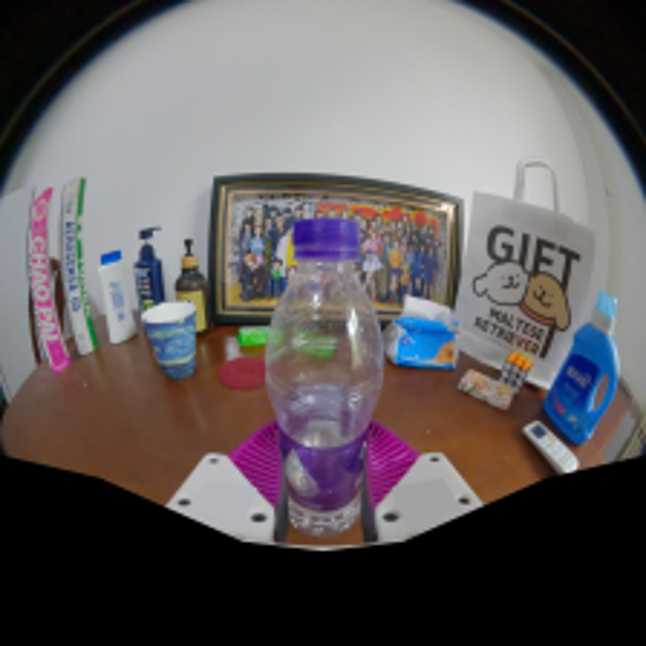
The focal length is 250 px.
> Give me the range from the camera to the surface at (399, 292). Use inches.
22.6
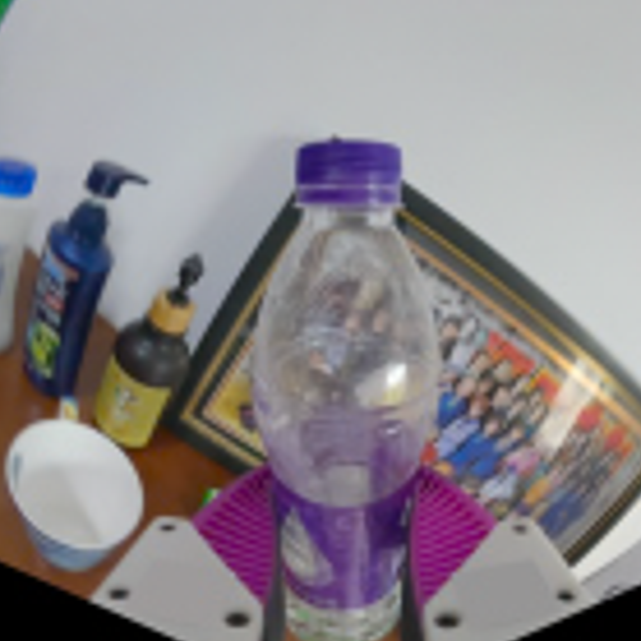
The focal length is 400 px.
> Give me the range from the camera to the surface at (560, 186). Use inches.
14.4
